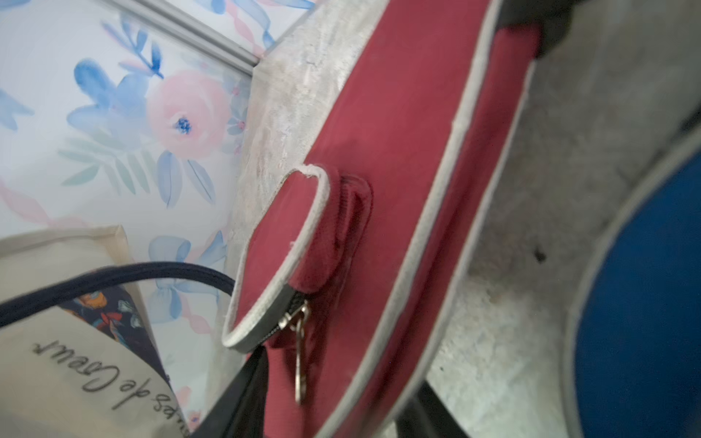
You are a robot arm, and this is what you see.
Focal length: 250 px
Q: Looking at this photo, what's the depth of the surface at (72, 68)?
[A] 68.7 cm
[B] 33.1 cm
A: [B]
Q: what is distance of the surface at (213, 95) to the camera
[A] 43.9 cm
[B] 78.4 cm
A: [A]
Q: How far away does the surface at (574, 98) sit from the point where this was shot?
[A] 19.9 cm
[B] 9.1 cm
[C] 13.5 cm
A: [B]
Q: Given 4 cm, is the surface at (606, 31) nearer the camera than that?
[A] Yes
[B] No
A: [B]
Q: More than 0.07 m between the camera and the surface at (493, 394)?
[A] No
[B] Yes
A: [B]
